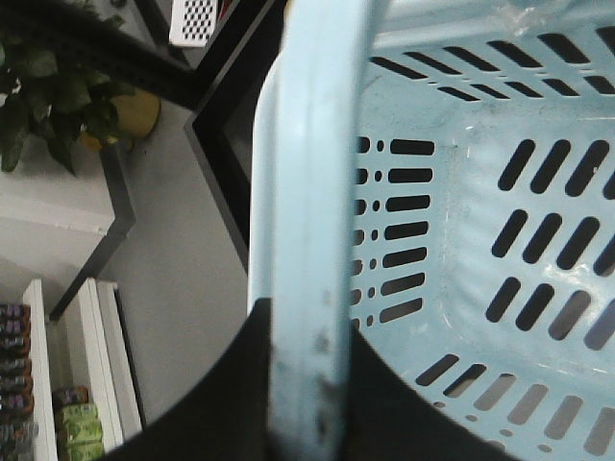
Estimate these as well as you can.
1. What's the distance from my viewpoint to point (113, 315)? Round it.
Looks like 235 cm.
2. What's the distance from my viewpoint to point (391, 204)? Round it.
Looks like 29 cm.
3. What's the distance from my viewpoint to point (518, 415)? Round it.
Looks like 25 cm.
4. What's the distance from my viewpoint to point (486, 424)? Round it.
Looks like 26 cm.
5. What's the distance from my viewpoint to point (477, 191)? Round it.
Looks like 30 cm.
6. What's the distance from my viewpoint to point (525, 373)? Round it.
Looks like 28 cm.
